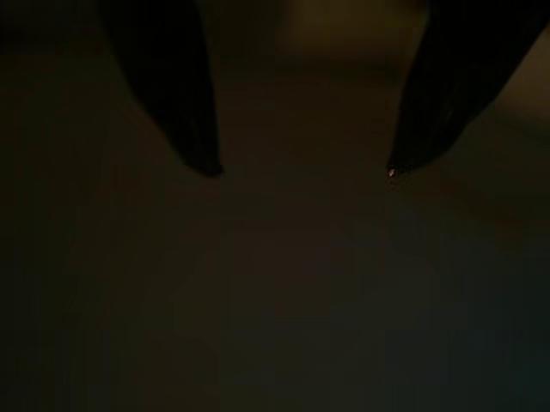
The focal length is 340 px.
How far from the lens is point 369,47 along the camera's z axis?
88.1 cm

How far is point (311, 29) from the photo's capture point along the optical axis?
0.86 meters

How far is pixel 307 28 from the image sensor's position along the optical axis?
85.5cm

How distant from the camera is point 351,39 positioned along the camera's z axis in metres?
0.87

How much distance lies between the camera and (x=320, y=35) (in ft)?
2.84
